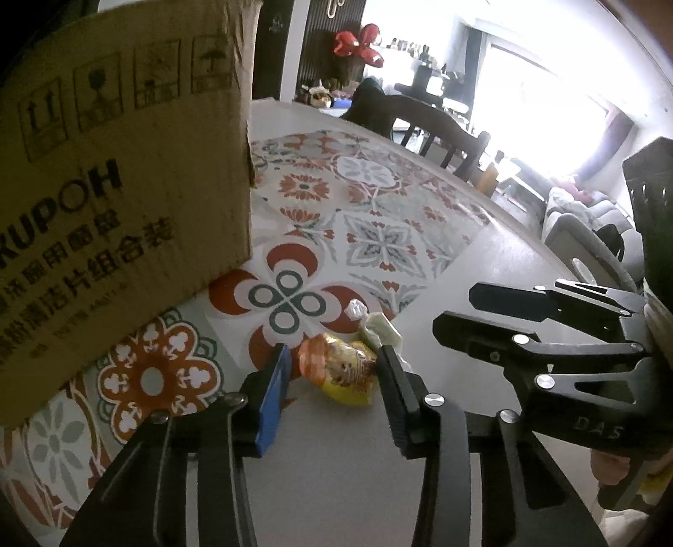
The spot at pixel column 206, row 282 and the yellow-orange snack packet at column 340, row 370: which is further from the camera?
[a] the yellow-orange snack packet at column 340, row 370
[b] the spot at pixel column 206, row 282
[b]
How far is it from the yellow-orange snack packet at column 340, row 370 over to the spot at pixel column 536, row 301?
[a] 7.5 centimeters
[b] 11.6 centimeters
[b]
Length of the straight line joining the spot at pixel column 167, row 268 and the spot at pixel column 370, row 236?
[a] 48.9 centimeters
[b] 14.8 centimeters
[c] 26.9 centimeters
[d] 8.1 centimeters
[b]
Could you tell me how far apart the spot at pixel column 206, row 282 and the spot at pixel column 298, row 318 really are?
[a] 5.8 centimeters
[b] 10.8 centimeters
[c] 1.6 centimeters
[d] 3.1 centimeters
[a]
